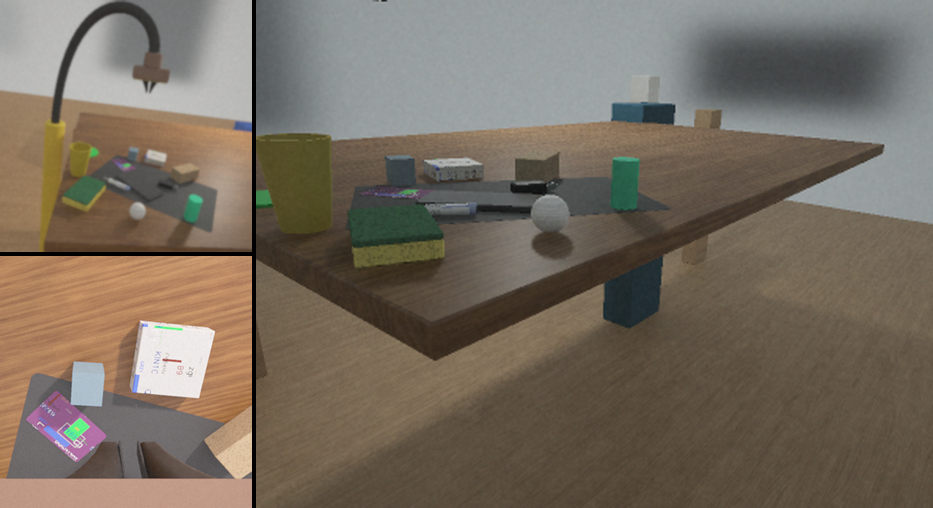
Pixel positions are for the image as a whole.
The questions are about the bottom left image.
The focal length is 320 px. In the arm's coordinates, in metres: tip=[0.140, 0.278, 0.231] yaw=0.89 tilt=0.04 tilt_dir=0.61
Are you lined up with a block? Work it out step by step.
Block: at (87, 383)
Where the gripper would land: (98, 321)
Gap right in the picture: about -0.013 m
Gap up in the picture: about -0.057 m
Picture right, in the arm's axes = (cos(yaw), sin(yaw)) = (cos(0.89), sin(0.89)) = (0.629, 0.777)
Picture up, in the arm's axes = (-sin(yaw), cos(yaw)) = (-0.777, 0.629)
Move = gap right * picture right + gap up * picture up = -0.013 * (0.629, 0.777) + (-0.057) * (-0.777, 0.629) = (0.036, -0.046) m
Target = tip + move = (0.140, 0.278) + (0.036, -0.046) = (0.176, 0.232) m
Length of the move = sqrt(0.036^2 + (-0.046)^2) = 0.058 m
Lined up (within 0.02 m)? 0.058 >= 0.02, so no
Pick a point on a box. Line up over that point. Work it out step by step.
Box: at (170, 359)
Where the gripper would land: (98, 321)
Gap right in the picture: about 0.075 m
Gap up in the picture: about -0.037 m
Picture right, in the arm's axes = (cos(yaw), sin(yaw)) = (cos(0.89), sin(0.89)) = (0.629, 0.777)
Picture up, in the arm's axes = (-sin(yaw), cos(yaw)) = (-0.777, 0.629)
Move = gap right * picture right + gap up * picture up = 0.075 * (0.629, 0.777) + (-0.037) * (-0.777, 0.629) = (0.076, 0.035) m
Target = tip + move = (0.140, 0.278) + (0.076, 0.035) = (0.216, 0.313) m
Length of the move = sqrt(0.076^2 + 0.035^2) = 0.084 m
Lined up to begin with (within 0.02 m)? 0.084 >= 0.02, so no
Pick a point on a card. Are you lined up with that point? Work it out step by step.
Card: at (66, 426)
Where the gripper would land: (98, 321)
Gap right in the picture: about -0.040 m
Gap up in the picture: about -0.125 m
Picture right, in the arm's axes = (cos(yaw), sin(yaw)) = (cos(0.89), sin(0.89)) = (0.629, 0.777)
Picture up, in the arm's axes = (-sin(yaw), cos(yaw)) = (-0.777, 0.629)
Move = gap right * picture right + gap up * picture up = -0.040 * (0.629, 0.777) + (-0.125) * (-0.777, 0.629) = (0.072, -0.110) m
Target = tip + move = (0.140, 0.278) + (0.072, -0.110) = (0.212, 0.168) m
Length of the move = sqrt(0.072^2 + (-0.110)^2) = 0.131 m
Lined up (within 0.02 m)? 0.131 >= 0.02, so no
